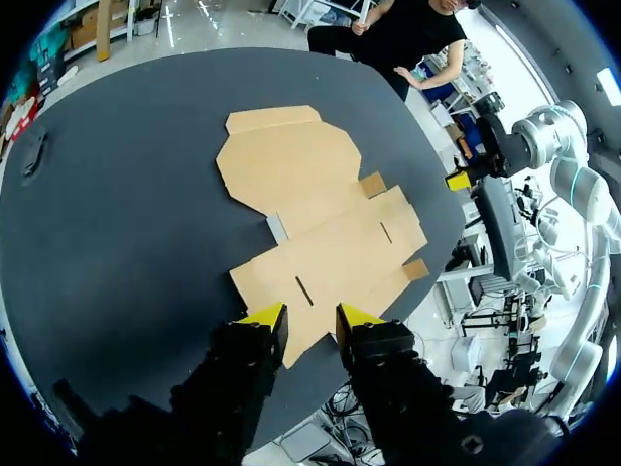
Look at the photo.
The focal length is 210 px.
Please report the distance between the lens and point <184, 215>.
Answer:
22.5 cm
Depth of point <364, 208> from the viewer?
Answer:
36.0 cm
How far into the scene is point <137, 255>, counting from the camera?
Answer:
18.6 cm
